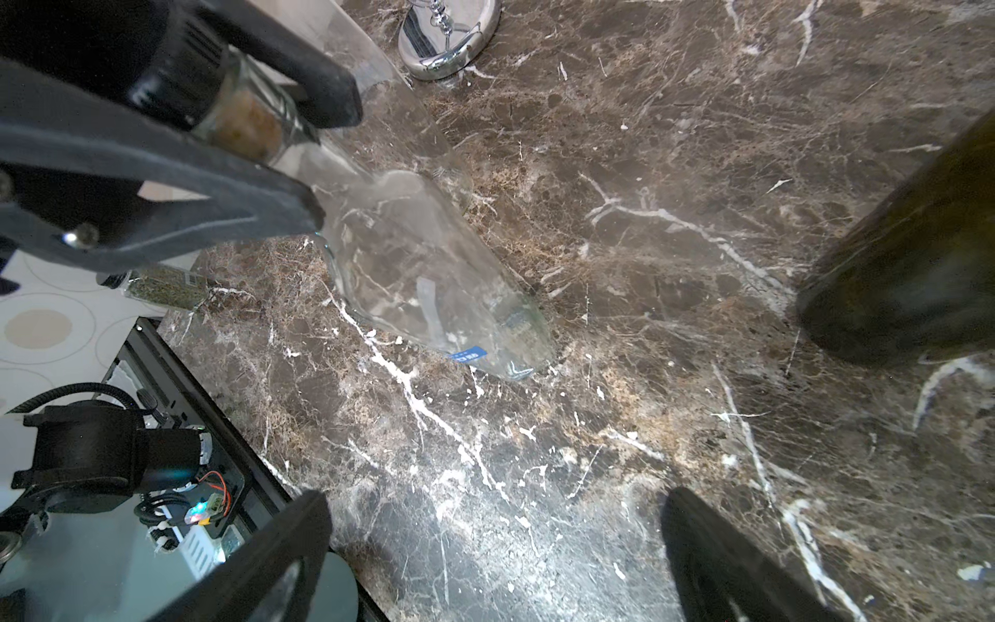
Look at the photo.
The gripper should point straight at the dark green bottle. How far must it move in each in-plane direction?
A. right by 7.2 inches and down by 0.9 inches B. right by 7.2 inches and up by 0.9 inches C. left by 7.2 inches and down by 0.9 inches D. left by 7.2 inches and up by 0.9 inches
B. right by 7.2 inches and up by 0.9 inches
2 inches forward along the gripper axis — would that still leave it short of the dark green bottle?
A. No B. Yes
B. Yes
